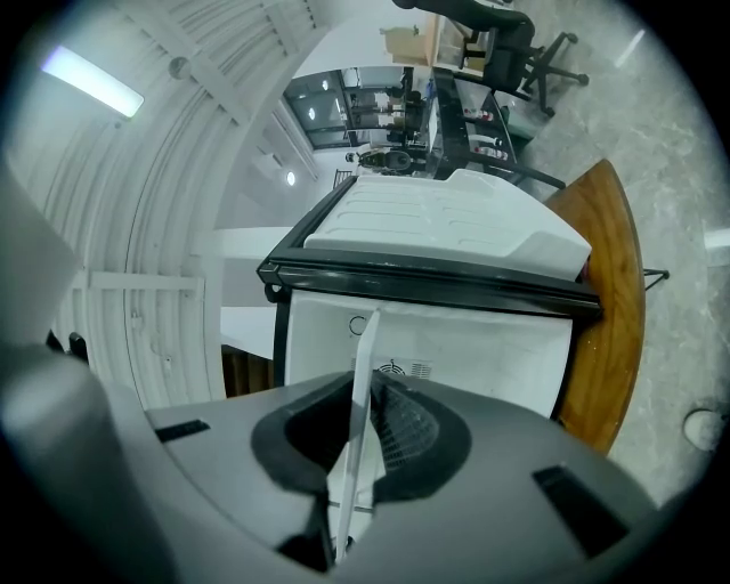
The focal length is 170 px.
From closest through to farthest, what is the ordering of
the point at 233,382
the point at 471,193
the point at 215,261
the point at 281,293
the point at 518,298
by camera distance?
the point at 518,298, the point at 281,293, the point at 471,193, the point at 215,261, the point at 233,382

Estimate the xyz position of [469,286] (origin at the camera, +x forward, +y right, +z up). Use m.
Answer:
(0.165, 0.111, 0.006)

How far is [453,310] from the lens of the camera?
192 mm

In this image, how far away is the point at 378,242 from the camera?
0.198 m

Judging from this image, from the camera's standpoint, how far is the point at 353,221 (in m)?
0.240

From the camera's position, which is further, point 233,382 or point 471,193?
point 233,382

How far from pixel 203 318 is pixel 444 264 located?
198.5cm

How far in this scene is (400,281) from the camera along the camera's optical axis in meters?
0.179

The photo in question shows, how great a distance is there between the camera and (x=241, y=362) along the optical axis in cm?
185.2

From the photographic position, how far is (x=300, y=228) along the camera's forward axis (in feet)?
0.736

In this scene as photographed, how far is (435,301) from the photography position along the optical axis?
7.30 inches

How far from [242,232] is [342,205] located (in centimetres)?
135.9

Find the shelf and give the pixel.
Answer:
(361, 388)

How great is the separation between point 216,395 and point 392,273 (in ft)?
7.692

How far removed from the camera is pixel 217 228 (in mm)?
1293

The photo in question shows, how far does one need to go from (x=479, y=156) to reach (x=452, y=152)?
16.4cm

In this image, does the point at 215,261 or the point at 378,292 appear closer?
the point at 378,292

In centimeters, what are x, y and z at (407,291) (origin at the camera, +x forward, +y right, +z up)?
(18.5, 4.9, 0.1)
